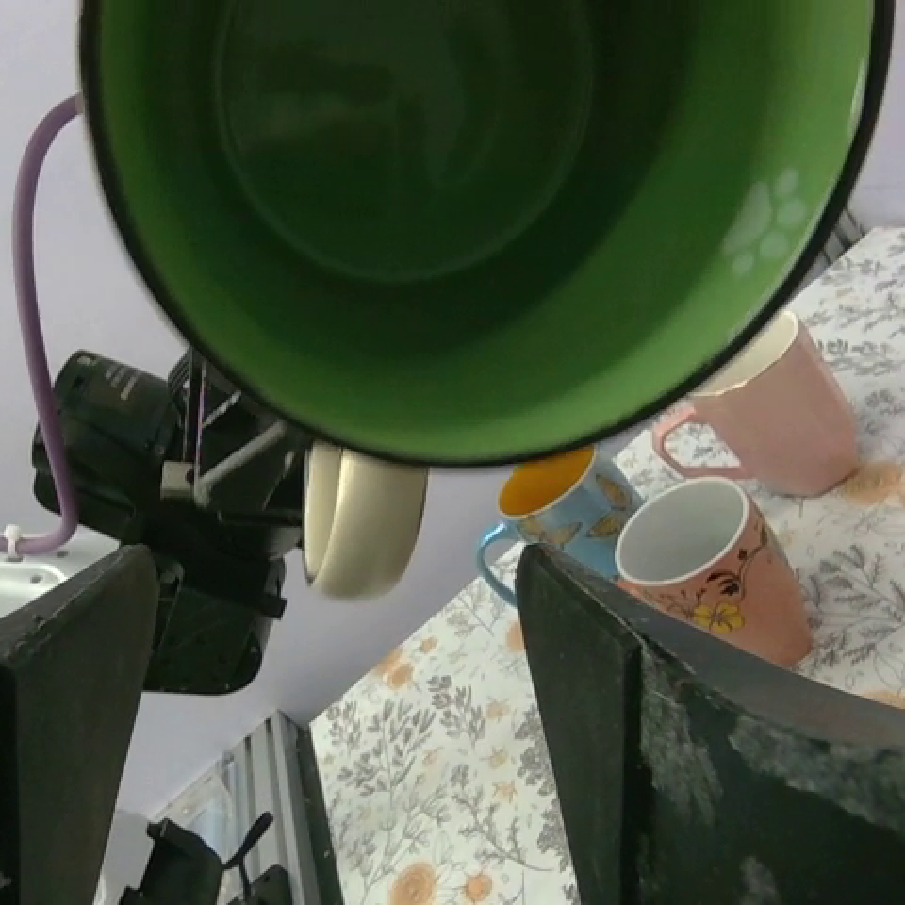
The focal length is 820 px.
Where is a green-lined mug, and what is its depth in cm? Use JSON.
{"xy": [474, 208], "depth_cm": 16.4}
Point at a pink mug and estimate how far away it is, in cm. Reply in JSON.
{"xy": [773, 406], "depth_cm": 50.8}
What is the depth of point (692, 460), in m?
0.675
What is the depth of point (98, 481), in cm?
33.7
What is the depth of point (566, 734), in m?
0.117
